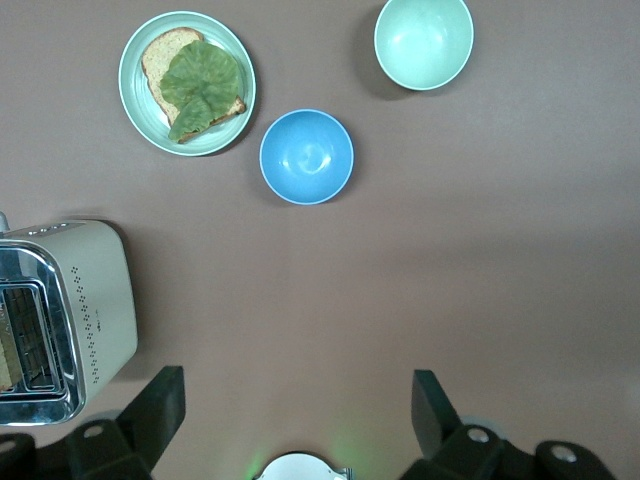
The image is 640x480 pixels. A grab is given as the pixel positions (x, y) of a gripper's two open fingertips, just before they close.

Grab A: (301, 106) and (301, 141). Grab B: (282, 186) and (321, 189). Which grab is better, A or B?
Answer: A

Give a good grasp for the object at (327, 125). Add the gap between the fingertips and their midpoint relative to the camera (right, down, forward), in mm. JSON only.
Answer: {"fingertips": [[302, 208], [307, 160]], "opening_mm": 75, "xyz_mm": [-28, -91, 596]}

